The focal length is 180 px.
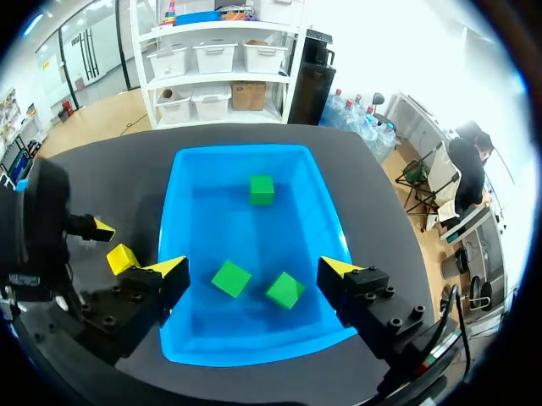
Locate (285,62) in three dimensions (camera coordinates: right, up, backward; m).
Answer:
(0.206, 1.107, -1.145)

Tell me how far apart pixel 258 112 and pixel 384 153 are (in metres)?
1.150

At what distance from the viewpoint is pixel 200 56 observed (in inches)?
33.57

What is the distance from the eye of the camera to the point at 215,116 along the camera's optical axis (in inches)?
50.35

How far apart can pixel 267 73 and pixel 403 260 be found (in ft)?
4.285

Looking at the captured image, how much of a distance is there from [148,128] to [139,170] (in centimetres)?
163.8

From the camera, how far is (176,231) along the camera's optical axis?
0.167m

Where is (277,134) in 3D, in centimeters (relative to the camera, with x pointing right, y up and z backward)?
(3.4, 13.1, -35.3)

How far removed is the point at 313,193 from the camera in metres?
0.202

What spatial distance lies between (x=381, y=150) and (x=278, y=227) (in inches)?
56.32

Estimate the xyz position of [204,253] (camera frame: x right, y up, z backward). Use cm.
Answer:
(-6.8, -6.8, -20.3)

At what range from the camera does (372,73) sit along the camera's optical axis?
4.106 ft

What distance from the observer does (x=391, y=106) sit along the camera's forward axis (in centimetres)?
152.0

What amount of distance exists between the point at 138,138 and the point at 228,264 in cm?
34.9

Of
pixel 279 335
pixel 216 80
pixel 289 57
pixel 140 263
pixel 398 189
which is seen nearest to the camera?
pixel 279 335

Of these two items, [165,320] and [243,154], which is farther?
[243,154]

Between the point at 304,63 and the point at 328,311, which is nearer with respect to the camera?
the point at 328,311

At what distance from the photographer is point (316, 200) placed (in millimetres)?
196

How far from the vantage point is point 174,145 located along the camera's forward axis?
0.310 metres

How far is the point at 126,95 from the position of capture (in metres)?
2.004

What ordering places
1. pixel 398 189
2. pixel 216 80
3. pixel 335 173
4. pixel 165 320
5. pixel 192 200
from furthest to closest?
pixel 398 189, pixel 216 80, pixel 335 173, pixel 192 200, pixel 165 320

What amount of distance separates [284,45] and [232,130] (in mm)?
1409

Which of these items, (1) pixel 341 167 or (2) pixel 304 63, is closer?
(1) pixel 341 167
